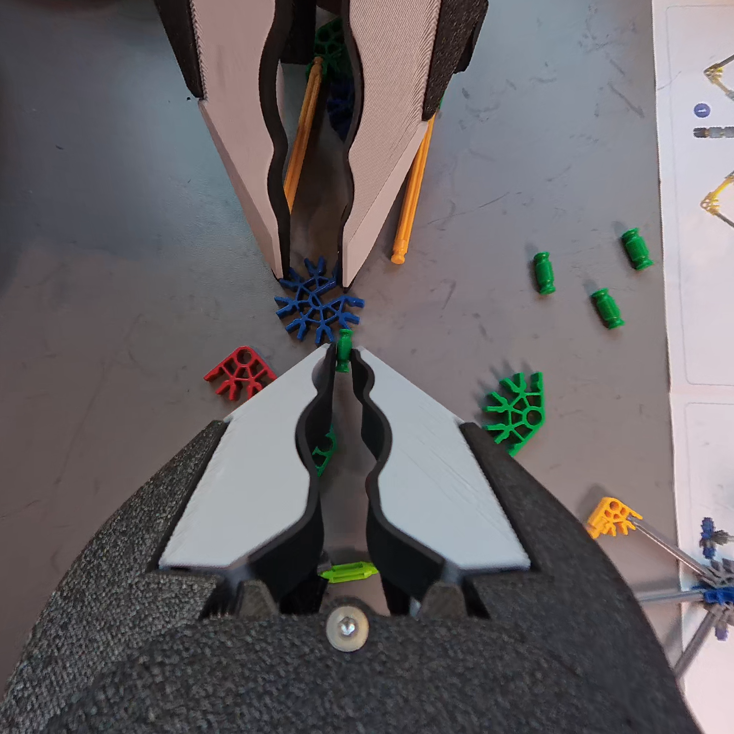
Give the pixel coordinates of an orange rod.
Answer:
(412, 187)

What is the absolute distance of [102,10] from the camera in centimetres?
18.3

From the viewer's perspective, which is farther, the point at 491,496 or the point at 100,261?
the point at 100,261

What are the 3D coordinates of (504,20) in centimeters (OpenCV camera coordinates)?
(6.4, -16.1, 18.9)

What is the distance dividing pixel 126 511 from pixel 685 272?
0.733 feet

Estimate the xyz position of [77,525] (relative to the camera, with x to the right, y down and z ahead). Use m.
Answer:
(-0.122, 0.067, 0.145)

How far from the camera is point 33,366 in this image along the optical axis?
0.15 metres

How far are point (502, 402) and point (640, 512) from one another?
73mm

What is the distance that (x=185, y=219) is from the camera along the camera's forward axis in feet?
0.55

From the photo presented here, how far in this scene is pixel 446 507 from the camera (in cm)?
7.4

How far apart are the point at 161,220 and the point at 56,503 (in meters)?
0.13

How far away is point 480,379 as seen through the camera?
162 mm

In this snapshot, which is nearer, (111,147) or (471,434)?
(471,434)

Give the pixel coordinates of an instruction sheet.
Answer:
(728, 283)

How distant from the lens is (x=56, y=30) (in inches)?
7.09

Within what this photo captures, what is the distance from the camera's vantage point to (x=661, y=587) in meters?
0.15

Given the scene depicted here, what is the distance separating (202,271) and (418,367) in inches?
4.12

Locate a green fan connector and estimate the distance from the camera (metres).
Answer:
[515, 412], 0.158 metres

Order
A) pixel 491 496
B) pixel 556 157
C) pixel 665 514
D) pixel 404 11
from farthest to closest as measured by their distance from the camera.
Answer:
pixel 556 157
pixel 665 514
pixel 404 11
pixel 491 496

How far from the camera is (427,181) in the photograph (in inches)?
6.91
